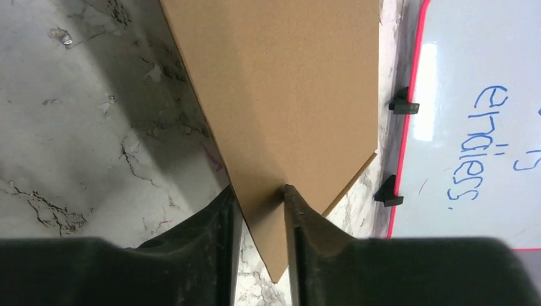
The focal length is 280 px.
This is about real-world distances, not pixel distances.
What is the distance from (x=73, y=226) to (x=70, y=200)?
0.044 feet

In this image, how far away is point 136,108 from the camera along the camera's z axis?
5.15 inches

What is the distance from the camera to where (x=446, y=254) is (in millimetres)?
32

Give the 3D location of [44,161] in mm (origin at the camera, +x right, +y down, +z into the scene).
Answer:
(-92, 3, 111)

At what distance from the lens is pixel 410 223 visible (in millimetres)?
450

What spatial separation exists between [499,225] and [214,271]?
0.539 metres

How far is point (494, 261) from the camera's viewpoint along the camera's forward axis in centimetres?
3.1

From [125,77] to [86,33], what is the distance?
22mm

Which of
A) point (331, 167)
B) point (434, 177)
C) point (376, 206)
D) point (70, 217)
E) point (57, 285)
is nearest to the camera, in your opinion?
point (57, 285)

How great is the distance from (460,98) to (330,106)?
26.7 centimetres

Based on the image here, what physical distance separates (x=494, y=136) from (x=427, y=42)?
0.553 ft

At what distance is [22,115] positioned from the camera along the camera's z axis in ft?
0.333

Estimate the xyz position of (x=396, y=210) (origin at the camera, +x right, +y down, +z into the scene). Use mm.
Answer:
(197, 89, 437)

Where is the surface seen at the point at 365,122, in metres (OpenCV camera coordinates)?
(0.073, -0.025, 0.217)

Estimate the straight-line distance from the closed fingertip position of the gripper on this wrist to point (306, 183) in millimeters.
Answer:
33

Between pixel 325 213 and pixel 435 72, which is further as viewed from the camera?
pixel 435 72

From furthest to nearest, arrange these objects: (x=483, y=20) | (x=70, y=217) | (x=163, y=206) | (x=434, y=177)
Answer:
(x=434, y=177) > (x=483, y=20) > (x=163, y=206) > (x=70, y=217)

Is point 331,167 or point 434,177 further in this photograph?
point 434,177

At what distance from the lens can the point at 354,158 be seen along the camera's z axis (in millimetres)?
217

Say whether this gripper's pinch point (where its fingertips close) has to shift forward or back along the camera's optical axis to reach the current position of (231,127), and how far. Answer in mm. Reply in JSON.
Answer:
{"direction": "back", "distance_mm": 36}

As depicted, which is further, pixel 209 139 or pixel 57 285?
pixel 209 139

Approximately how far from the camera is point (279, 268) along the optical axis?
0.550 ft

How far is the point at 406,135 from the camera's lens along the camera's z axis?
1.212 ft

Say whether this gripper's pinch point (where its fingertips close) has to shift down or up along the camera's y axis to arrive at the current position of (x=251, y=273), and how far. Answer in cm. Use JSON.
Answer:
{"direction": "down", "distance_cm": 8.6}

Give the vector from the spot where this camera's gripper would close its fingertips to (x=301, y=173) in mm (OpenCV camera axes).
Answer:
(22, -8, 13)

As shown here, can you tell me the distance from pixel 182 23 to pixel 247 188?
73mm

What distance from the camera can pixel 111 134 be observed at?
12.6 cm
